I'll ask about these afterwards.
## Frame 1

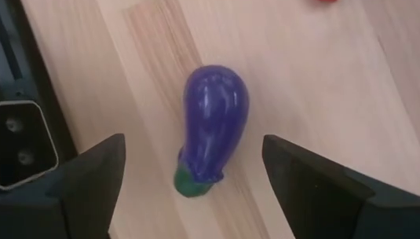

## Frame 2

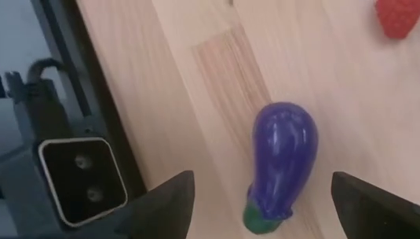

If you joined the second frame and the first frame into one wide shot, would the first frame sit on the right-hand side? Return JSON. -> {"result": "yes"}
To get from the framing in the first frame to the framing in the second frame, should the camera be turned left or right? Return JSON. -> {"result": "left"}
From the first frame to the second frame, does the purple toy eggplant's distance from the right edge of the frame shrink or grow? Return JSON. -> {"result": "shrink"}
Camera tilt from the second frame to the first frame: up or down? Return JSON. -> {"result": "down"}
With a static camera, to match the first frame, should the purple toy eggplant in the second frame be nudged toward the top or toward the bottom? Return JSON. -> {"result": "toward the top"}
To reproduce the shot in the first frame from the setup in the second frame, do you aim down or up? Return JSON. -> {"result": "down"}
